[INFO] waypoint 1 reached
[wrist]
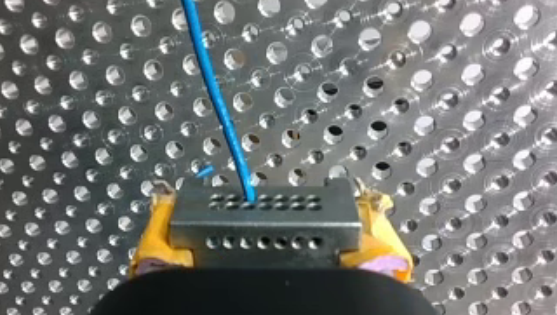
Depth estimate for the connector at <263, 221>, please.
approx. 116 millimetres

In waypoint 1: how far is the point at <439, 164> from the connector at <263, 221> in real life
approx. 146 millimetres

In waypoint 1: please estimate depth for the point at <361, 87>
approx. 232 millimetres

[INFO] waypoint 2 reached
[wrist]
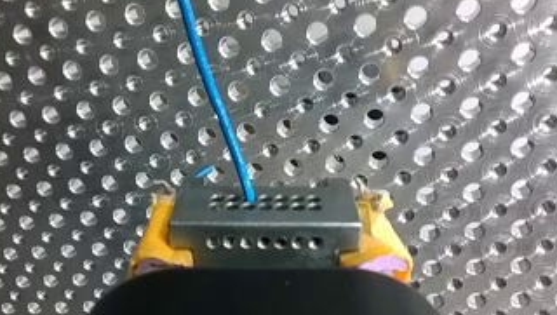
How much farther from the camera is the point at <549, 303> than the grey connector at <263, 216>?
approx. 139 millimetres

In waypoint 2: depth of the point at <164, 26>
approx. 237 millimetres

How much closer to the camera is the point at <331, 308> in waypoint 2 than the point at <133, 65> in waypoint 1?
168 millimetres

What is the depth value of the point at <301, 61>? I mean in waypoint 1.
approx. 233 millimetres

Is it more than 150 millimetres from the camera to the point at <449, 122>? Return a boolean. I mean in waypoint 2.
true

